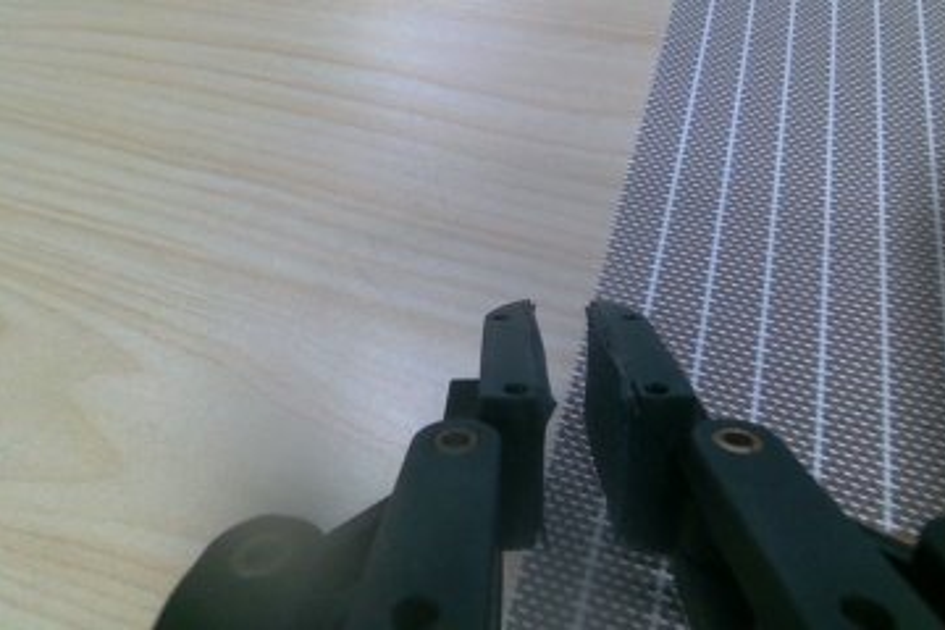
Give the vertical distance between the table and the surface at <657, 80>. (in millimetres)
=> About 0 millimetres
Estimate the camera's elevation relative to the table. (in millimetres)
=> About 115 millimetres
